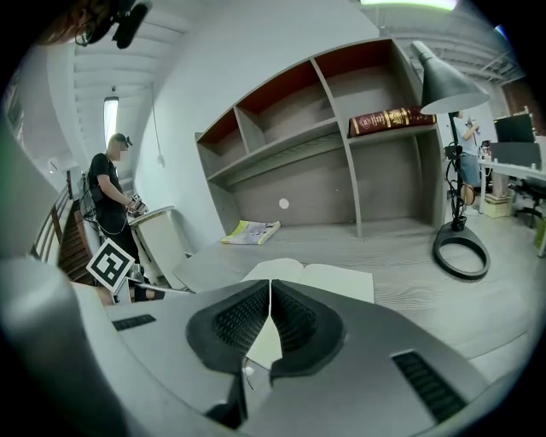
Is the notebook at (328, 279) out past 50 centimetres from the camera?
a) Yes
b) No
b)

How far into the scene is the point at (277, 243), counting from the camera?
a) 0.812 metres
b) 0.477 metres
b)

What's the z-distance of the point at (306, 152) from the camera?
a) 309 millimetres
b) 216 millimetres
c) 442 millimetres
c)

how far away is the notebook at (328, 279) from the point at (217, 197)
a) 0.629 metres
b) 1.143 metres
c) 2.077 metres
a)

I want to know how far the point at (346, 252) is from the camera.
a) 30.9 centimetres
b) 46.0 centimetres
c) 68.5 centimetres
a)

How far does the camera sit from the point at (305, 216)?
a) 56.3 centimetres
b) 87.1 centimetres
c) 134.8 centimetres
a)

